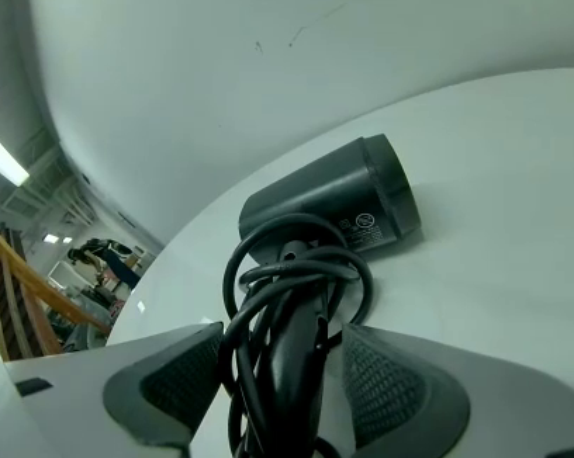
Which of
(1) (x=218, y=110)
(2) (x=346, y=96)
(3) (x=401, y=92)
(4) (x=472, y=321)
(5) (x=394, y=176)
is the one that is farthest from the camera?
(1) (x=218, y=110)

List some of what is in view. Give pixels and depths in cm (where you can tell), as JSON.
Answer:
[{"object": "cord", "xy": [298, 270]}, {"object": "dryer", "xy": [329, 207], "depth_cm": 13.9}]

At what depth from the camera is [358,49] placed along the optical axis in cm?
26.9

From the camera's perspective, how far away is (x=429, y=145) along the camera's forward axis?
186 mm

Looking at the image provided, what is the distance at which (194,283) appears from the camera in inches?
11.88

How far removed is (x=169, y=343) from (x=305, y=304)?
0.068 metres

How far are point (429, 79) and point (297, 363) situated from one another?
0.400m

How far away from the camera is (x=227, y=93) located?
0.446m

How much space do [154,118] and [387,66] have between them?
2.473 feet

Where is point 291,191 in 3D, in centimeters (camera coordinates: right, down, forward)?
(0.3, -2.6, 14.8)

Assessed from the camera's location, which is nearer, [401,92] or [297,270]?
[297,270]

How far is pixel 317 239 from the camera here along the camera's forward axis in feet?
0.459

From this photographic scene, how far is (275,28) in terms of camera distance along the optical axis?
0.290 m

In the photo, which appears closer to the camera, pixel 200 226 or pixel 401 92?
pixel 401 92

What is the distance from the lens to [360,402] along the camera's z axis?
80 millimetres

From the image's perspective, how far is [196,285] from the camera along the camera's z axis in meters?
0.294

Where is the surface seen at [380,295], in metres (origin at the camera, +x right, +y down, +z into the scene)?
(0.058, 0.042, 0.124)

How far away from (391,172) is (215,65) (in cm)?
49.2
